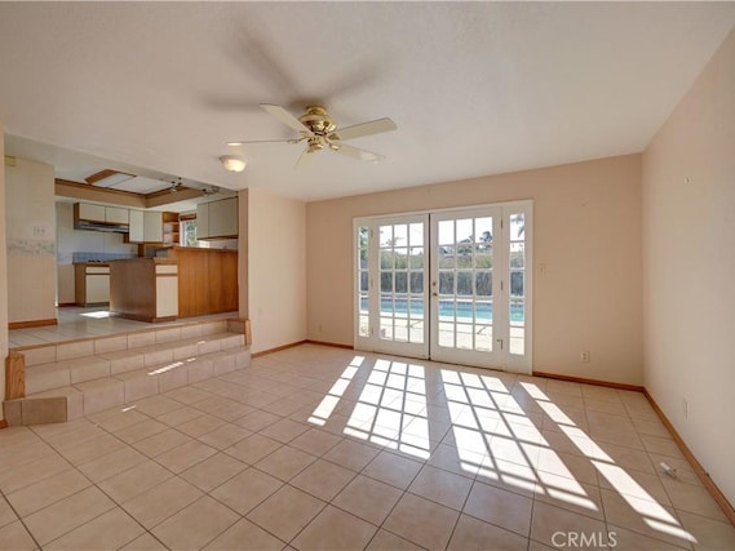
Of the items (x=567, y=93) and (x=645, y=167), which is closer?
(x=567, y=93)

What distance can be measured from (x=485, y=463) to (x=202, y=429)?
6.91 ft

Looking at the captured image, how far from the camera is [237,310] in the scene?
5.94 m

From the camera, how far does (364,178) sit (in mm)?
4292

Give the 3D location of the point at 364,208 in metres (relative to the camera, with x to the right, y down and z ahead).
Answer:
(-0.05, -1.02, 5.17)

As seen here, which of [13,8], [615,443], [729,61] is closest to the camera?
[13,8]

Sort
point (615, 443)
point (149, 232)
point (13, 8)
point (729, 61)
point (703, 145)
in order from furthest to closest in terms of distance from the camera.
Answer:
point (149, 232), point (615, 443), point (703, 145), point (729, 61), point (13, 8)

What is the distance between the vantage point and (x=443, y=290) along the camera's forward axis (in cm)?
454

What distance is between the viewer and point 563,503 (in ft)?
6.11

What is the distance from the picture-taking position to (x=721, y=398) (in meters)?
1.89

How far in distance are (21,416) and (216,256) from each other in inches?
134

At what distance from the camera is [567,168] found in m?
3.82

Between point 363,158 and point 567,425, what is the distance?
272cm

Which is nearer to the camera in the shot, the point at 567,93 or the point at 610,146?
the point at 567,93

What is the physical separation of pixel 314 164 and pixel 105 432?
10.0 ft

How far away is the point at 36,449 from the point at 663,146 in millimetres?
5208

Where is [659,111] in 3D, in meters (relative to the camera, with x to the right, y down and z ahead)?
(2.14, -1.21, 2.60)

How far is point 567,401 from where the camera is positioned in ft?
10.7

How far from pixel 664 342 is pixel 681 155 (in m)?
1.45

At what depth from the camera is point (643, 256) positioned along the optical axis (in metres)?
3.45

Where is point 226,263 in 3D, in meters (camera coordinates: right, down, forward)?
(-2.49, -0.20, 5.85)

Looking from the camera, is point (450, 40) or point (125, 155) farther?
point (125, 155)

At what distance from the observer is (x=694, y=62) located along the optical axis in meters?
2.00
